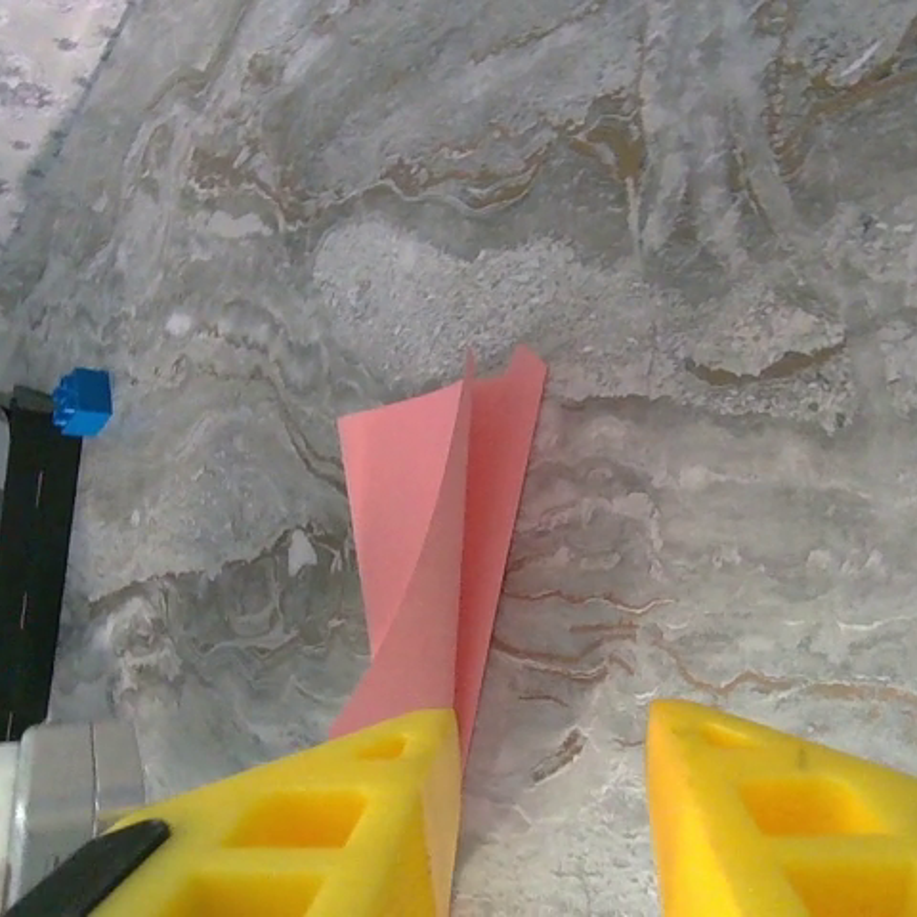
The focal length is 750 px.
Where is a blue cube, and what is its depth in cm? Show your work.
Pixel: (81, 396)
Opposite edges: (83, 369), (83, 436)
Size in pixels = 436 - 369 = 67 px
Physical size ≈ 4.2 cm
Depth = focal length × physical size / size in pixels = 750 × 4.2 / 67 = 47.0 cm
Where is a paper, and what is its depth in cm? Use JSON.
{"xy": [434, 463], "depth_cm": 25.0}
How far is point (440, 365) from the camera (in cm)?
25.4
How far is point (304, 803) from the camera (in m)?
0.07
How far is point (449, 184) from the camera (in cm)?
25.8
